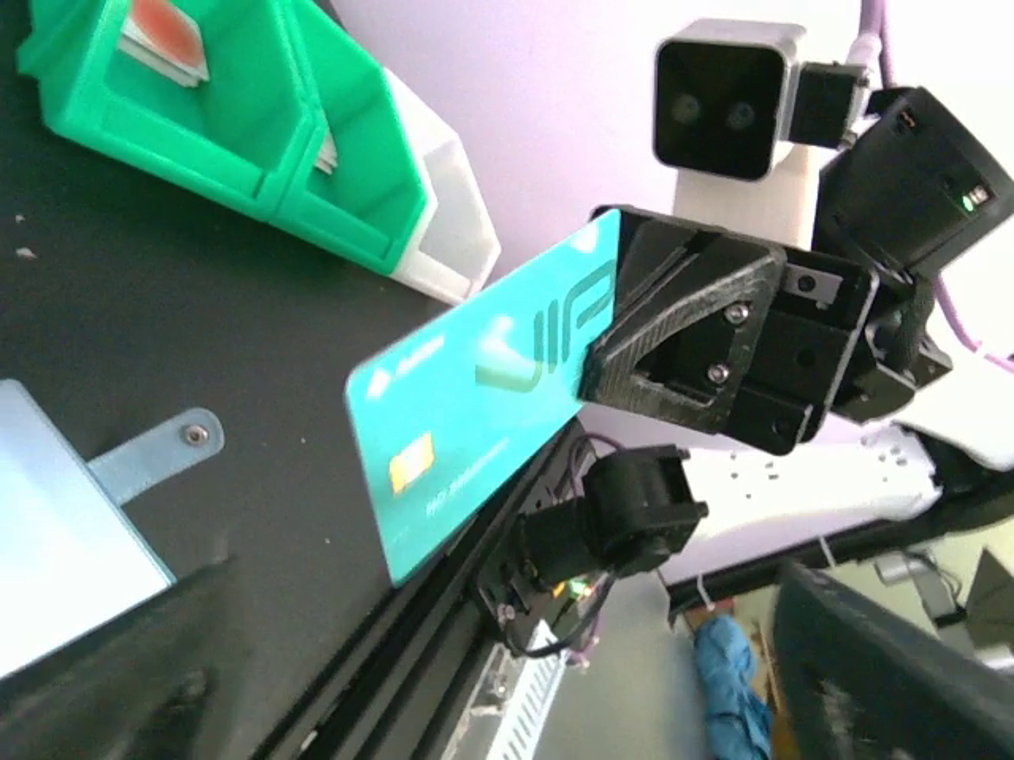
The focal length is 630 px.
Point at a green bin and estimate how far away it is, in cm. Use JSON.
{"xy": [259, 119], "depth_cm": 37.7}
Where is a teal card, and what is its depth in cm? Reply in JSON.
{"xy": [463, 399], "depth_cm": 12.5}
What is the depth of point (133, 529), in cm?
23.2
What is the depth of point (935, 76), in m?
0.596
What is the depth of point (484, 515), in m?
0.511
